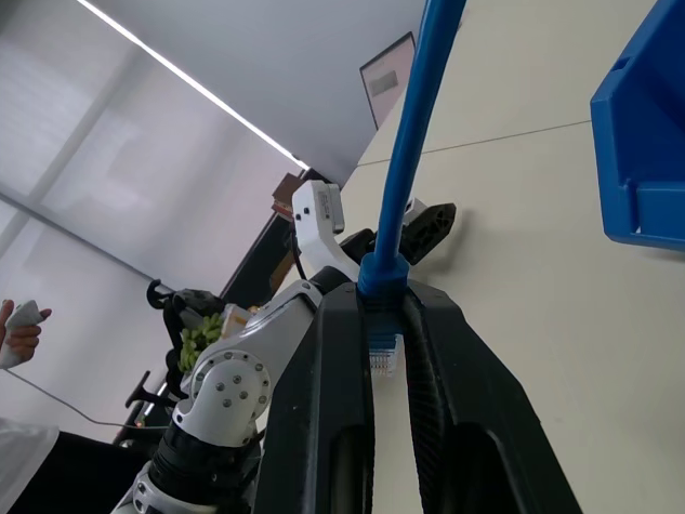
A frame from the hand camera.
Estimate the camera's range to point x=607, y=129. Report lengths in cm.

~18.0 cm.

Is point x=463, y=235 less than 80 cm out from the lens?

Yes.

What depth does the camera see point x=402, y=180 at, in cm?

~7.5 cm.

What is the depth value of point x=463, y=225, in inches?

~14.0 in.

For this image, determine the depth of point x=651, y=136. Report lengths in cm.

~18.1 cm.

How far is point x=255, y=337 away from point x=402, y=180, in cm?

~22.7 cm.

